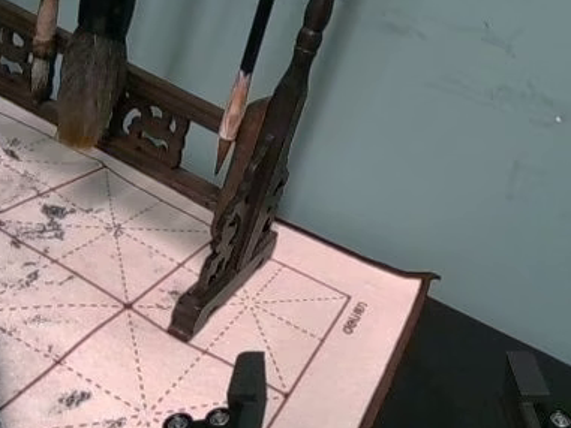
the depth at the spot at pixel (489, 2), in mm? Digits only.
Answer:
345
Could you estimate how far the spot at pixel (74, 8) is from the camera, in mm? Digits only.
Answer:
470
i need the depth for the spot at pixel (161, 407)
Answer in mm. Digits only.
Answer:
286
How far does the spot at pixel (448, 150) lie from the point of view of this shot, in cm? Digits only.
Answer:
38.9
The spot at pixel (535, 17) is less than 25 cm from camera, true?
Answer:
no
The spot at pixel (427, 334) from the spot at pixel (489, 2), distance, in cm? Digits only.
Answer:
21.3
